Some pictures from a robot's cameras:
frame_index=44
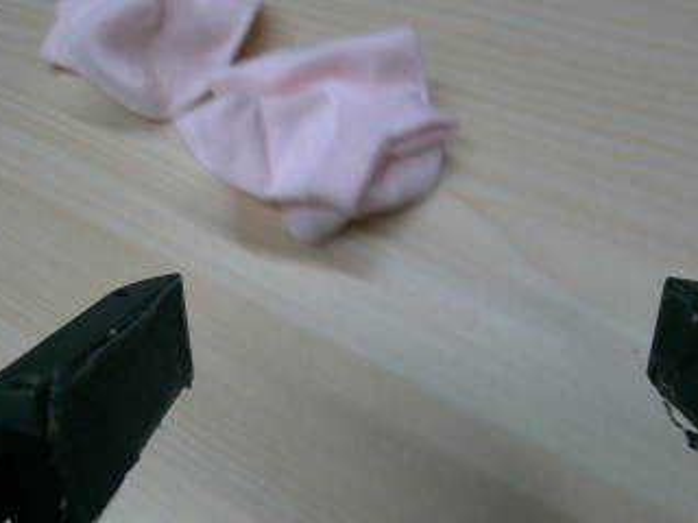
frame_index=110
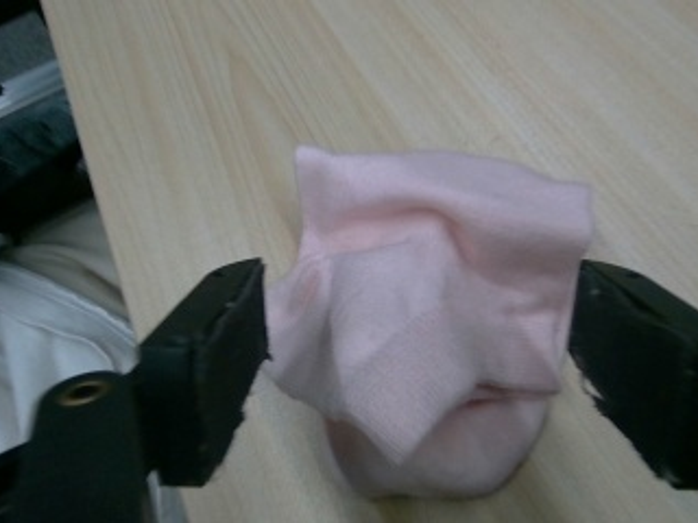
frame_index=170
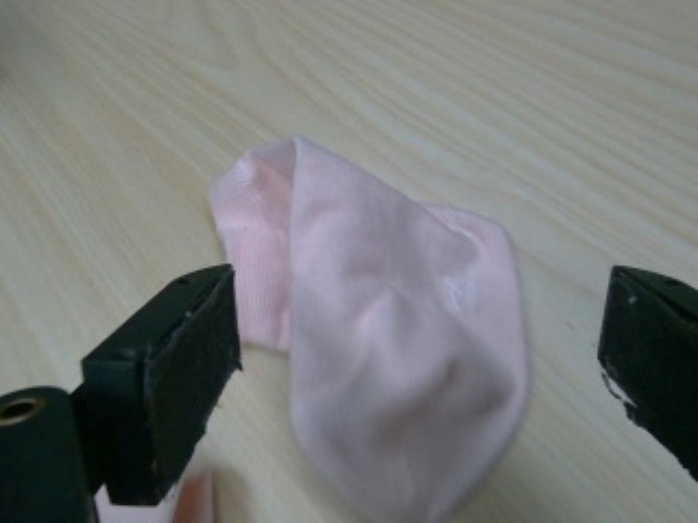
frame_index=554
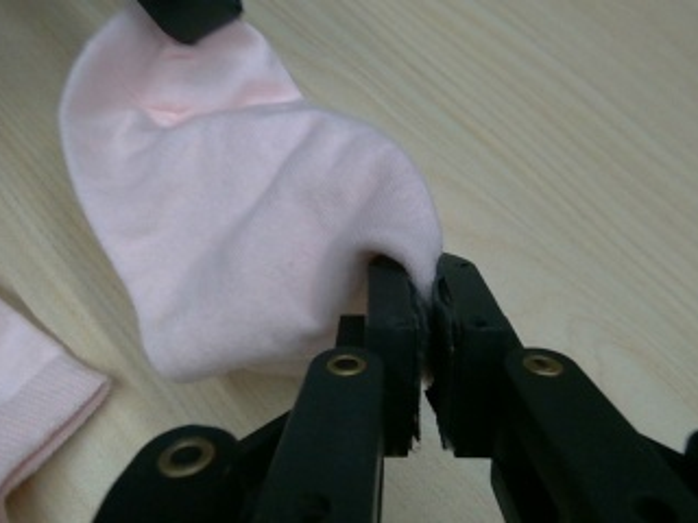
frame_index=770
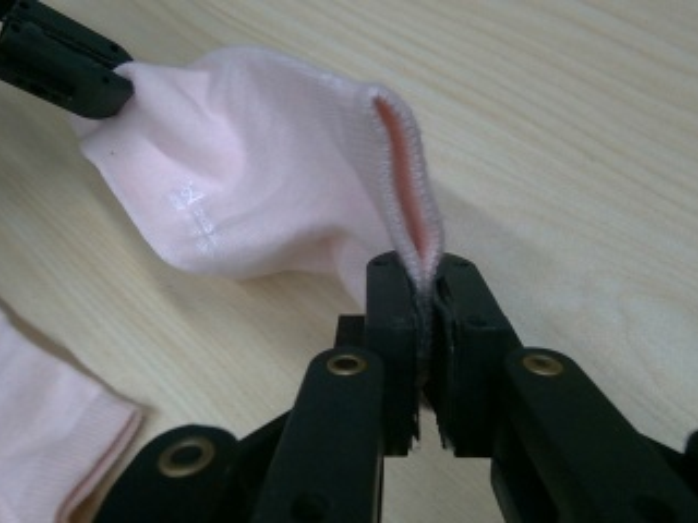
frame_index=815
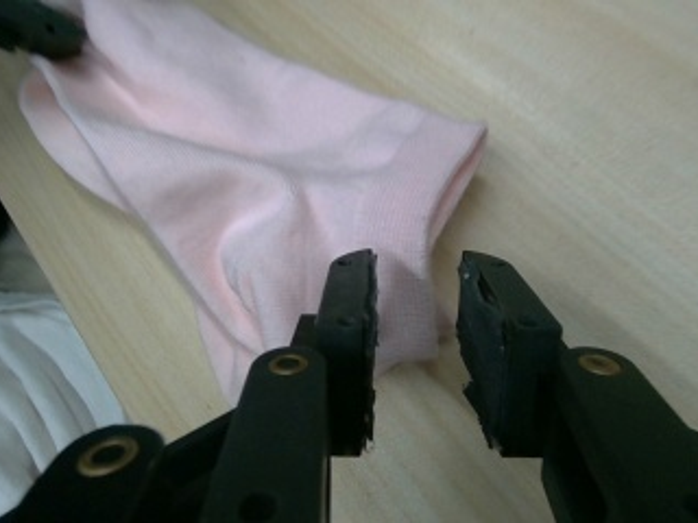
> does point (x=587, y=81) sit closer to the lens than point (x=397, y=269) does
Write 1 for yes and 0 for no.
0
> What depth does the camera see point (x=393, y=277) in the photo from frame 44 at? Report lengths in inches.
Estimated at 6.5 in.
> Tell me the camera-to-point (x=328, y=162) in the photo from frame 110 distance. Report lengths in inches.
5.0 in, roughly.
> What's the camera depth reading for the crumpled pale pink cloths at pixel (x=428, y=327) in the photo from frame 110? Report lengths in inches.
About 4.0 in.
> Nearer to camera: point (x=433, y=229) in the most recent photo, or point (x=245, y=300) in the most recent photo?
Should be point (x=433, y=229) in the most recent photo.
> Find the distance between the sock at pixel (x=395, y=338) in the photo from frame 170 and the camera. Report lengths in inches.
4.8 in, roughly.
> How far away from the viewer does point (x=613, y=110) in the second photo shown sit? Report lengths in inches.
Point (x=613, y=110) in the second photo shown sits about 5.7 in away.
